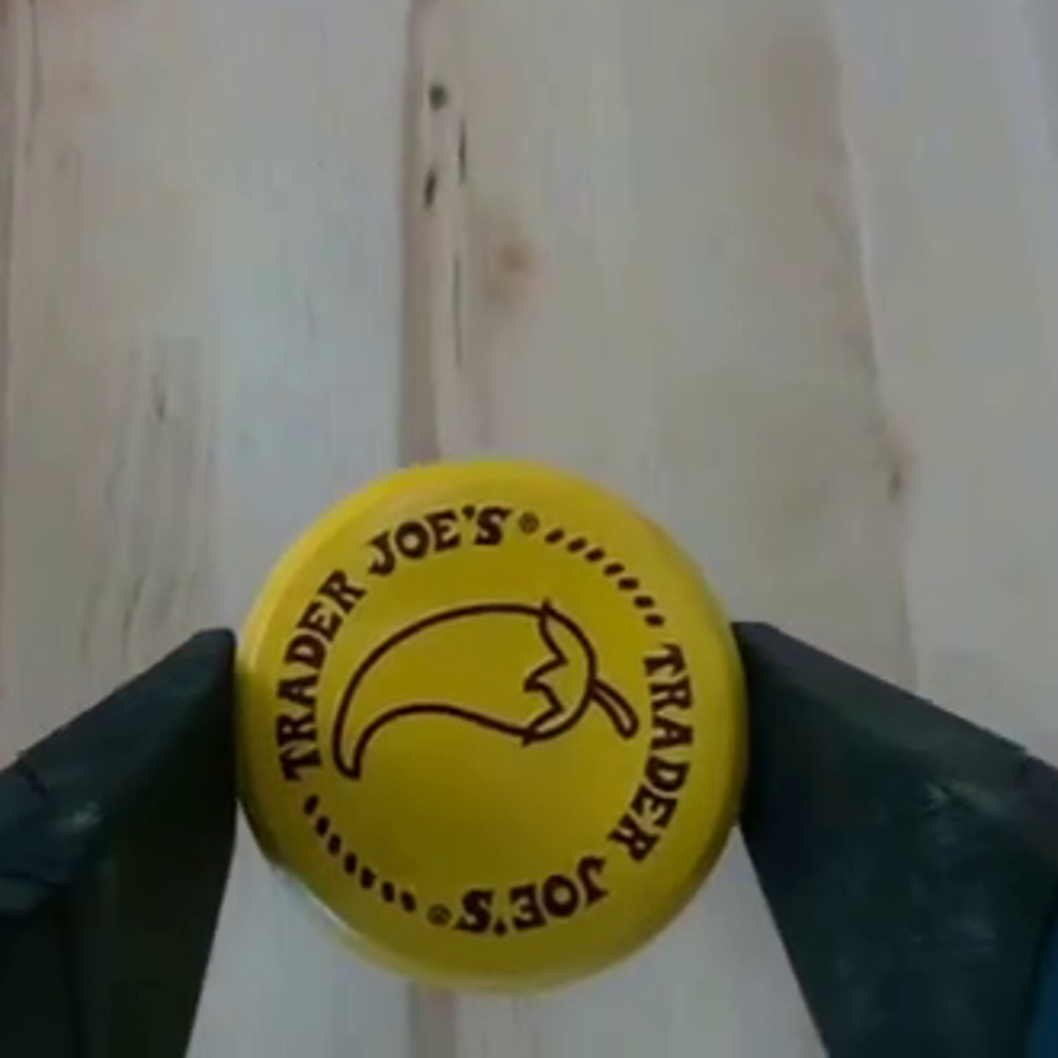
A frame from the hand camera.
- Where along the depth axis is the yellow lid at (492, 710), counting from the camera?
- 0.093 m.
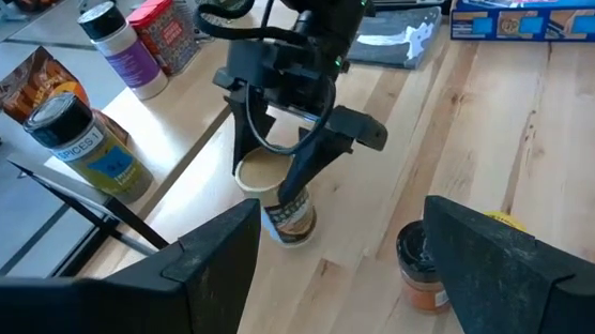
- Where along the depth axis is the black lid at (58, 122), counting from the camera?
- 0.255 m.
